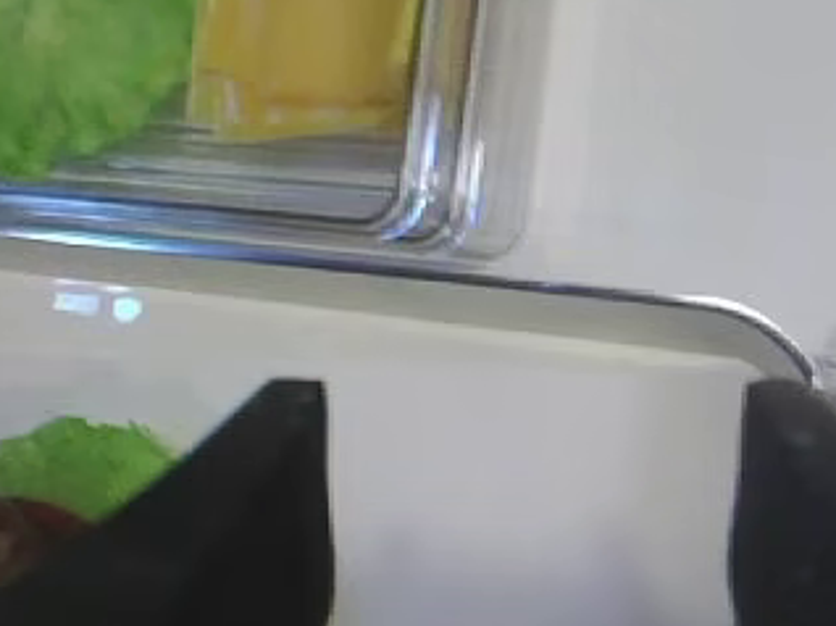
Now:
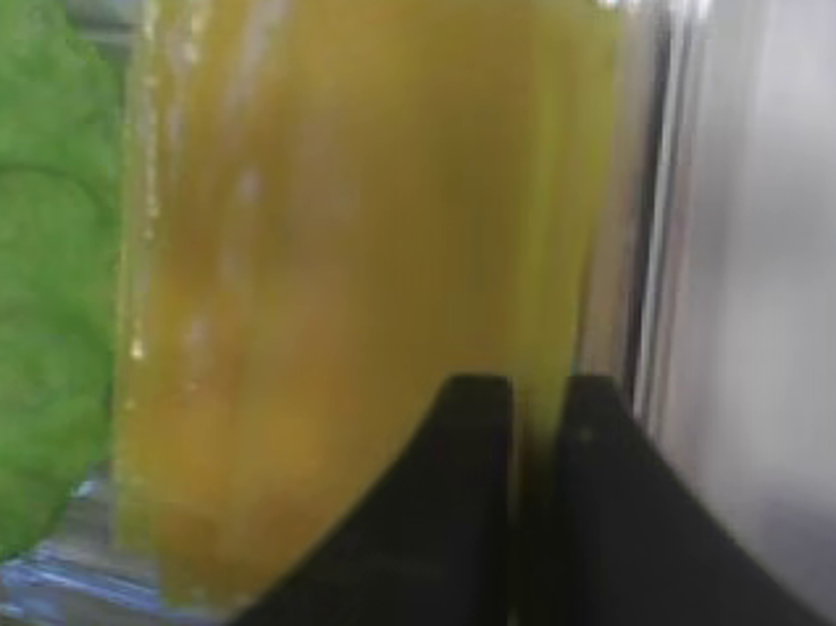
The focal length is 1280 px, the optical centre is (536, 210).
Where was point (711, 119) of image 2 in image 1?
out of view
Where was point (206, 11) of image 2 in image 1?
out of view
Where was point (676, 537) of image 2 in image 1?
on the gripper
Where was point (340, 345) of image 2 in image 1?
out of view
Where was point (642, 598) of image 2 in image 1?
on the gripper
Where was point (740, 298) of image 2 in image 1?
out of view
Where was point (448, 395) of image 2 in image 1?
on the gripper
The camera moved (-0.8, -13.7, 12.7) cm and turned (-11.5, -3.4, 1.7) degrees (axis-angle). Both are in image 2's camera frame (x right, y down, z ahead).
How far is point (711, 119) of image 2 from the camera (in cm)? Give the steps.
In image 1: out of view, so can't triangulate
Depth by eye ≈ 18.7 cm
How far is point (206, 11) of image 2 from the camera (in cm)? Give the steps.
In image 1: out of view, so can't triangulate
Depth by eye ≈ 17.8 cm
